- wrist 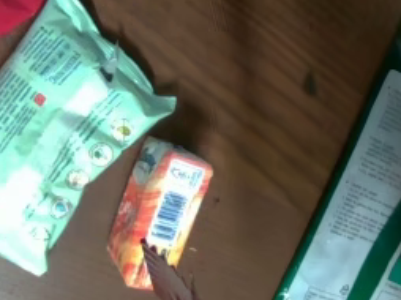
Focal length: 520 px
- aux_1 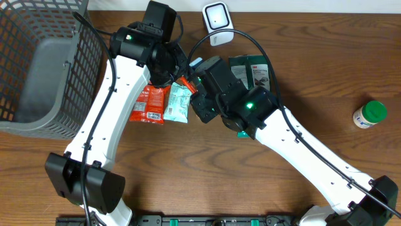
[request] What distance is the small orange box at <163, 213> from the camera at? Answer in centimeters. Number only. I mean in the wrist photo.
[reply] 26.2
